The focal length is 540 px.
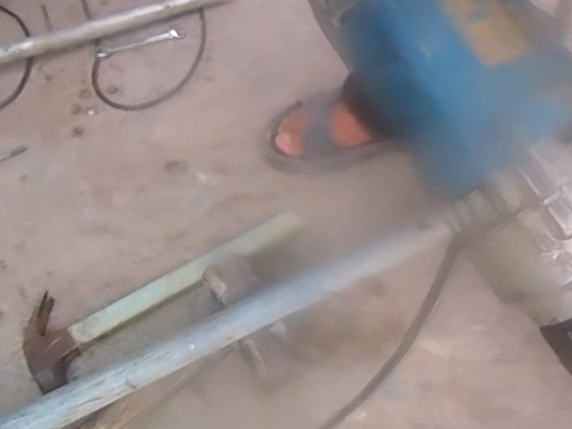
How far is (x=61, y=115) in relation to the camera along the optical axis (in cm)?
80.1

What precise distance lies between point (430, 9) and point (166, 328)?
1.562ft

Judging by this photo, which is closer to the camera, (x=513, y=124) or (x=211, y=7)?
(x=513, y=124)

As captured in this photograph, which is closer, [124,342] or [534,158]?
[534,158]

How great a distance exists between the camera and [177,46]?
0.881 m

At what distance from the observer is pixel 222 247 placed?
2.114ft

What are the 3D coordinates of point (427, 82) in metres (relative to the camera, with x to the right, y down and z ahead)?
(0.054, -0.051, 0.207)

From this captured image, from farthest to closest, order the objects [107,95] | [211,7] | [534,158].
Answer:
[211,7] → [107,95] → [534,158]

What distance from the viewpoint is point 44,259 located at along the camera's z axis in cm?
65.1

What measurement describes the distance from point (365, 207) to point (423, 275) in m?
0.110

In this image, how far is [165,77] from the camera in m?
0.848

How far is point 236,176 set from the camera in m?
0.724

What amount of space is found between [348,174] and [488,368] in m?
0.294

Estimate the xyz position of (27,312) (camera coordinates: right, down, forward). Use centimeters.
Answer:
(-28.8, 11.0, 61.3)

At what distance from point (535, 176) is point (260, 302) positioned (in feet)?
1.191

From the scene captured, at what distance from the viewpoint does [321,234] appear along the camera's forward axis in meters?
0.650

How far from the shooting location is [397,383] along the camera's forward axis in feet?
1.857

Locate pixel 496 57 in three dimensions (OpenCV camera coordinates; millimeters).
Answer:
(80, -60, 204)

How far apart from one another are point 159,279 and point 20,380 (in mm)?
172

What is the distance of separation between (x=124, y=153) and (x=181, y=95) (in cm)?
13.4

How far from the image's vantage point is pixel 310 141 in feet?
2.326

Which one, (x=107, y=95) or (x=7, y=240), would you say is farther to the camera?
(x=107, y=95)

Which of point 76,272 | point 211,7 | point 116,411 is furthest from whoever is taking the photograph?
point 211,7
